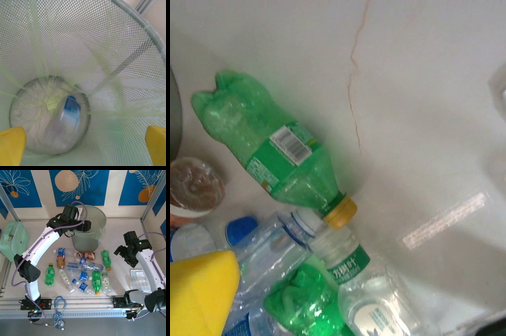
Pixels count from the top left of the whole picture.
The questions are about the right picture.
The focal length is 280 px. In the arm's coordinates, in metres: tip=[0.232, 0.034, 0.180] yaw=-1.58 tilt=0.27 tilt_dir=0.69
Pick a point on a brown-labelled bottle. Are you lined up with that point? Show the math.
Brown-labelled bottle: pixel (182, 193)
Going straight down, the gripper lands at: (405, 158)
Offset right in the image ≈ -0.196 m
Offset up in the image ≈ -0.030 m
Image right, in the arm's axes = (cos(yaw), sin(yaw)) = (cos(-1.58), sin(-1.58)) = (-0.009, -1.000)
Image up, in the arm's axes = (-sin(yaw), cos(yaw)) = (1.000, -0.009)
Move = offset right · image right + offset up · image up = -0.196 · (-0.009, -1.000) + (-0.030) · (1.000, -0.009) = (-0.028, 0.196) m
Goal = tip + move = (0.232, 0.034) + (-0.028, 0.196) = (0.204, 0.230) m
Length of the move = √((-0.028)² + 0.196²) = 0.198 m
Lined up (within 0.02 m)? 0.198 ≥ 0.02, so no
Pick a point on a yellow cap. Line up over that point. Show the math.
Yellow cap: pixel (341, 212)
Going straight down, the gripper lands at: (405, 158)
Offset right in the image ≈ -0.051 m
Offset up in the image ≈ -0.042 m
Image right, in the arm's axes = (cos(yaw), sin(yaw)) = (cos(-1.58), sin(-1.58)) = (-0.009, -1.000)
Image up, in the arm's axes = (-sin(yaw), cos(yaw)) = (1.000, -0.009)
Move = offset right · image right + offset up · image up = -0.051 · (-0.009, -1.000) + (-0.042) · (1.000, -0.009) = (-0.042, 0.051) m
Goal = tip + move = (0.232, 0.034) + (-0.042, 0.051) = (0.190, 0.085) m
Length of the move = √((-0.042)² + 0.051²) = 0.066 m
Lined up before the move (within 0.02 m)? 0.066 ≥ 0.02, so no
